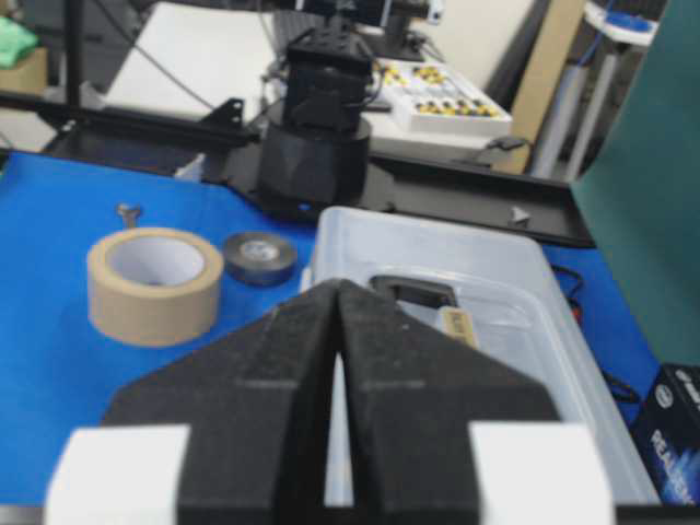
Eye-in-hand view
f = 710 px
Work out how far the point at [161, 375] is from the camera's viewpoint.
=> 9.4 centimetres
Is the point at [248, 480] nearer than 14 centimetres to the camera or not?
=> yes
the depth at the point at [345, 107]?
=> 72.9 centimetres
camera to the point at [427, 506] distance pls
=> 7.4 centimetres
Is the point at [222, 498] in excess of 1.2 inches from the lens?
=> yes
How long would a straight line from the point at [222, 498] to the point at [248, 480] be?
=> 0.4 centimetres
